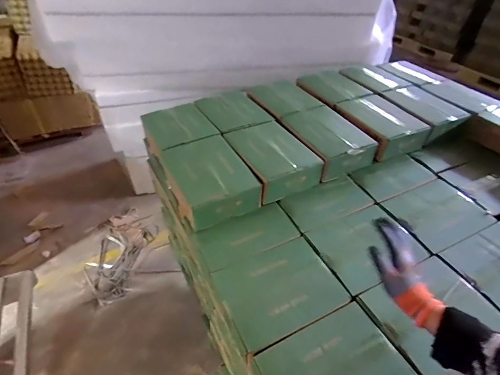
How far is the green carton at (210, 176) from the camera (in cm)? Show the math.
Endpoints: (179, 213), (260, 183)
Actual span ≈ 23.7 cm
Span in the image = √((260 − 179)² + (213 − 183)²) = 86 px
Focal length ≈ 310 px
Distance = focal length × actual span ÷ span in the image = 310 × 23.7 ÷ 86 = 85.4 cm
